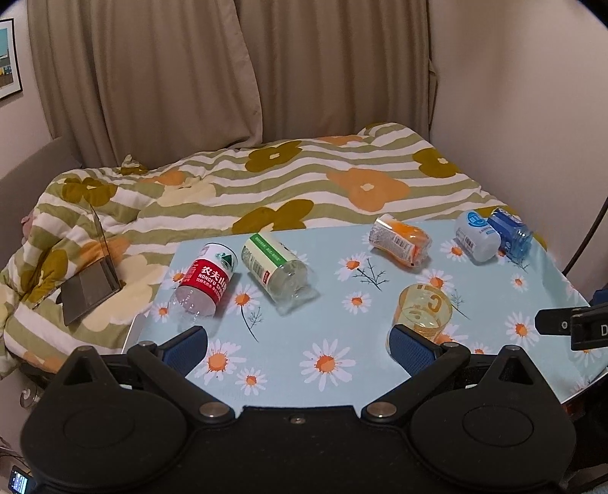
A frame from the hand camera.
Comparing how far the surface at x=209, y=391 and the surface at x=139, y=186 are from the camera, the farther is the surface at x=139, y=186.
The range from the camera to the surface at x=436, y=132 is 1306 millimeters.
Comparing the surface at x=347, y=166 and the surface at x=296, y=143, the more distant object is the surface at x=296, y=143.
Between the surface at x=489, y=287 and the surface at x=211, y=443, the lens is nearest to the surface at x=211, y=443.
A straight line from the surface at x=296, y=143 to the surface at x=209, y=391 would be 1162 millimeters long.
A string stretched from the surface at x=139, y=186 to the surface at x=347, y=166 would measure 843 millimeters.
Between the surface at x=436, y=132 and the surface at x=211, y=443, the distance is 1660 millimeters.
